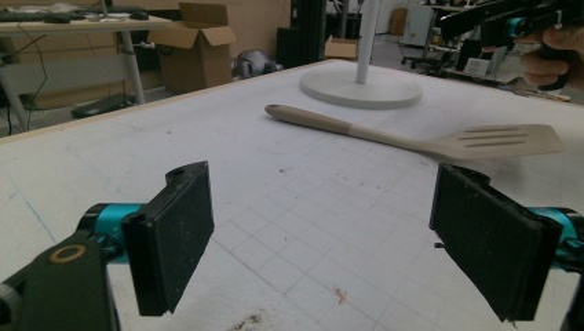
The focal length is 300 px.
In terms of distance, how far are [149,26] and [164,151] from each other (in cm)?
134.0

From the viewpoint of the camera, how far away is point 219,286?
0.172 m

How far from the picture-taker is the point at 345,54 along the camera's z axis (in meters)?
2.639

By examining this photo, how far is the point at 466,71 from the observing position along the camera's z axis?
10.231ft

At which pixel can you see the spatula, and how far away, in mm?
(394,138), 335 mm

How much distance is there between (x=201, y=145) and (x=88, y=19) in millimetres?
1408

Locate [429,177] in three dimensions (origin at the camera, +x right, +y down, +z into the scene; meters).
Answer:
(0.129, 0.011, 0.282)

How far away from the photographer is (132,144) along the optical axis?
0.319 metres

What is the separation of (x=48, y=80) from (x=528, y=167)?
6.804 ft

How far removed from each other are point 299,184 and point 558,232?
211 millimetres

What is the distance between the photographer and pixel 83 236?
0.228ft

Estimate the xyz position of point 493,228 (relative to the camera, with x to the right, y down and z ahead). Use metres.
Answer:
(0.049, 0.015, 0.073)

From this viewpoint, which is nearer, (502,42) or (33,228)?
(33,228)

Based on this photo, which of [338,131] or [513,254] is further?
[338,131]

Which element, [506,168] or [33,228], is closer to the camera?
[33,228]

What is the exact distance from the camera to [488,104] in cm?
48.4

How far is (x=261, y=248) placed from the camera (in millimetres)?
198

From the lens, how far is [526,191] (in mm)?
269
